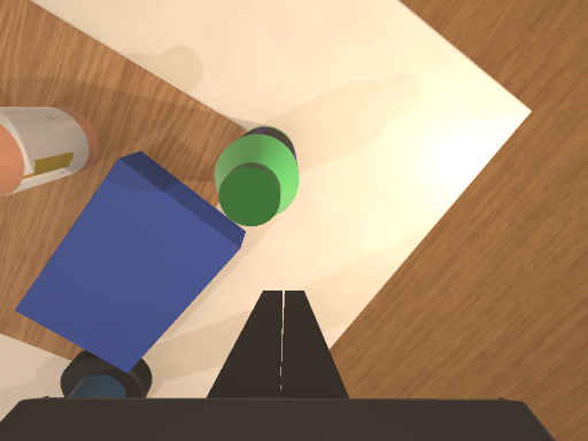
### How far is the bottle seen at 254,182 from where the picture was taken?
The bottle seen at 254,182 sits about 15 centimeters away.

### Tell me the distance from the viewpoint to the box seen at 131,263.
It's 26 centimeters away.

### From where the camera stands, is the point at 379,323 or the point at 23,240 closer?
The point at 23,240 is nearer the lens.

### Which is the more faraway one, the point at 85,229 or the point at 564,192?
That would be the point at 564,192.

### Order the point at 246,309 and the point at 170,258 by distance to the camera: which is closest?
The point at 170,258 sits closer.

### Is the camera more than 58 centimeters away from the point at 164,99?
No.

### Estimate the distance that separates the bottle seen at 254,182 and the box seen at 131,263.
That's roughly 17 centimeters.

